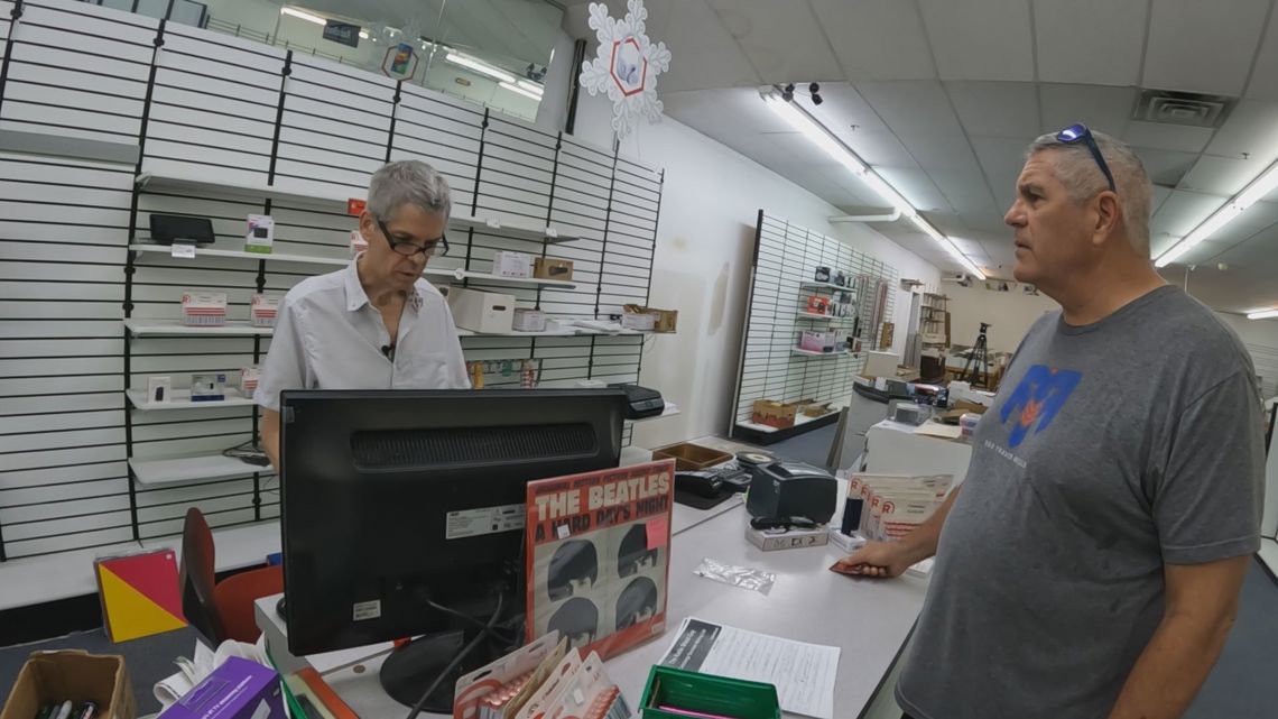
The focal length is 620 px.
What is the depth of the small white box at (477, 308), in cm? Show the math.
Edge pixels: (447, 299), (515, 308)
Actual span ≈ 41.7 cm
Span in the image = √((515 - 447)² + (308 - 299)²) = 69 px
Distance from the camera = focal length · actual span / span in the image = 620 · 41.7 / 69 = 374.7 cm
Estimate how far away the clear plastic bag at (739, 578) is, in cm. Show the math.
Edge pixels: (697, 566), (773, 585)
Actual span ≈ 20.3 cm
Span in the image = √((773 - 697)² + (585 - 566)²) = 78 px
Distance from the camera = focal length · actual span / span in the image = 620 · 20.3 / 78 = 161.4 cm
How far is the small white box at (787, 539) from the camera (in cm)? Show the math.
Edge pixels: (746, 539), (828, 539)
Actual span ≈ 24.6 cm
Span in the image = 828 - 746 = 82 px
Distance from the camera = focal length · actual span / span in the image = 620 · 24.6 / 82 = 186.0 cm
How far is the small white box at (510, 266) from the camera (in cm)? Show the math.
Edge pixels: (493, 263), (532, 267)
Actual span ≈ 25.3 cm
Span in the image = √((532 - 493)² + (267 - 263)²) = 39 px
Distance from the camera = focal length · actual span / span in the image = 620 · 25.3 / 39 = 402.2 cm
